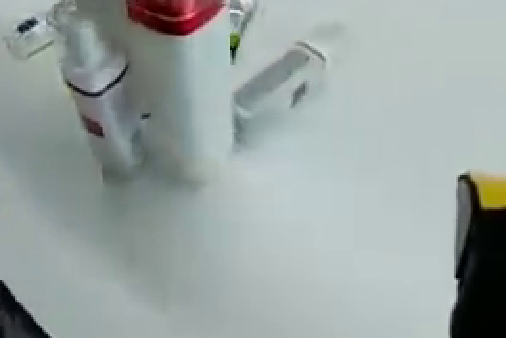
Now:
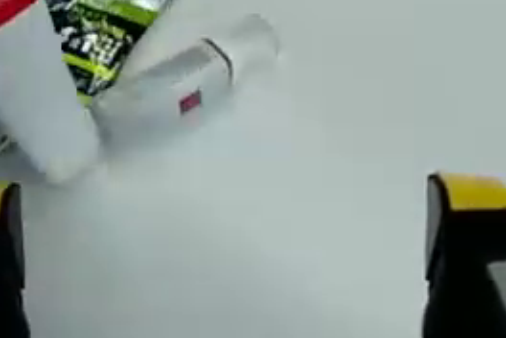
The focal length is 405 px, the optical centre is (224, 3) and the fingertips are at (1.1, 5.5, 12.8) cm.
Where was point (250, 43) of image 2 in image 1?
[333, 43]
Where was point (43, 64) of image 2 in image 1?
[214, 65]
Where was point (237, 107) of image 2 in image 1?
[325, 106]
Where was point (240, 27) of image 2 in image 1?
[319, 32]
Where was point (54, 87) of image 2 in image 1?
[216, 86]
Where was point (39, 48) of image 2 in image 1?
[213, 51]
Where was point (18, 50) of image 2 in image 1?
[201, 53]
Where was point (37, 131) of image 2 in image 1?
[196, 130]
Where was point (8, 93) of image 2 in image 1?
[183, 93]
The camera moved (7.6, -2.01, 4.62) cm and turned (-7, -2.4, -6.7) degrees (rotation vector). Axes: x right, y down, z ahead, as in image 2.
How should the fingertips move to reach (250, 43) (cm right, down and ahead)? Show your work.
Same point in image 1: (333, 43)
Lens distortion: small
Corrected for the turn = (333, 43) rotated by (7, 2.4, 6.7) degrees = (348, 7)
Parallax in x = 348 − 250 = 98 px
Pixels from centre = 348 − 224 = 124 px
Depth = (focal length × move right − pixels from centre × move ahead) ÷ parallax = (405 × 7.6 − 124 × 4.62) ÷ 98 = (3078 − 572.88) ÷ 98 = 2505.12 ÷ 98 = 25.6 cm
Right of the camera = (x − centre x) × depth ÷ focal length = (250 − 224) × 25.6 ÷ 405 = 1.6 cm
Down from the camera = (y − centre y) × depth ÷ focal length = (43 − 3) × 25.6 ÷ 405 = 2.5 cm
Offset = (right, down, depth) − fingertips = (1.6, 2.5, 25.6) − (1.1, 5.5, 12.8) = (0.5, -3.0, 12.8) cm
Between the fingers? no
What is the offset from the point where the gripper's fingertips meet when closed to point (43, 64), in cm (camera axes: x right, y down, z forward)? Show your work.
Same point in image 1: (214, 65)
Lens distortion: too large to triangulate
Depth ≈ 14.7 cm
Right of the camera ≈ -7.2 cm
Down from the camera ≈ 2.4 cm
Offset = (right, down, depth) − fingertips = (-7.2, 2.4, 14.7) − (1.1, 5.5, 12.8) = (-8.3, -3.1, 1.9) cm
Between the fingers? no
